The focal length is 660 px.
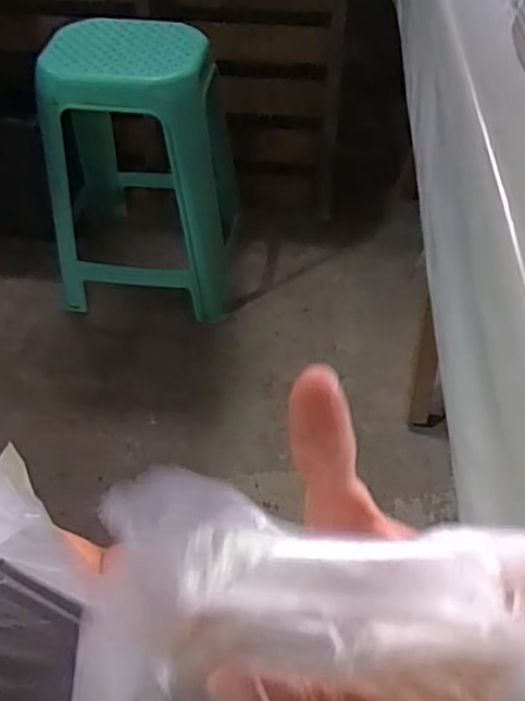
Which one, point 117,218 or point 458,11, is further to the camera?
point 117,218

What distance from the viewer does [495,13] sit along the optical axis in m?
0.92

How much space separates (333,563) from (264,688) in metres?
0.04

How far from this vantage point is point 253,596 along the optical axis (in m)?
0.18

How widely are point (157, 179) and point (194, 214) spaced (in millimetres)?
126

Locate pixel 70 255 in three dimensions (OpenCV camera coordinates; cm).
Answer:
(-42.6, -21.0, 147.0)

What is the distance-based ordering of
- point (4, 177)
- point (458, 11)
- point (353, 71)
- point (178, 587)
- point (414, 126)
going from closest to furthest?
point (178, 587) < point (414, 126) < point (458, 11) < point (4, 177) < point (353, 71)

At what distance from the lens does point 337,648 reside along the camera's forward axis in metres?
0.18

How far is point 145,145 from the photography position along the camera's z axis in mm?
1595

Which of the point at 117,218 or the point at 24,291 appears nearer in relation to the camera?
the point at 24,291

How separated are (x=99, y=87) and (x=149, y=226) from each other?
0.55 meters

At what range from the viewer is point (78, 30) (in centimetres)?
125.4

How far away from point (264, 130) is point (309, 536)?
1666 millimetres

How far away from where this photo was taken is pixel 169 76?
1203 millimetres

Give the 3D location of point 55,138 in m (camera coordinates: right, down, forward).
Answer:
(-0.412, -0.424, 1.321)

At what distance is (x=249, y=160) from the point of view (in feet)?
5.93

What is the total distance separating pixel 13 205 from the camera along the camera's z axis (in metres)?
1.49

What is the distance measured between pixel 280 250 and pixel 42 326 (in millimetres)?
580

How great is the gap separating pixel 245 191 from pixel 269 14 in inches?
18.50

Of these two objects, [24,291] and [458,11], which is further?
[24,291]

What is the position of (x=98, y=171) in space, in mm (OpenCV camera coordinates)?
(-420, -459, 1693)

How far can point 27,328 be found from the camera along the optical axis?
151.1cm

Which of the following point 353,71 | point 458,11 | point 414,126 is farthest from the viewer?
point 353,71
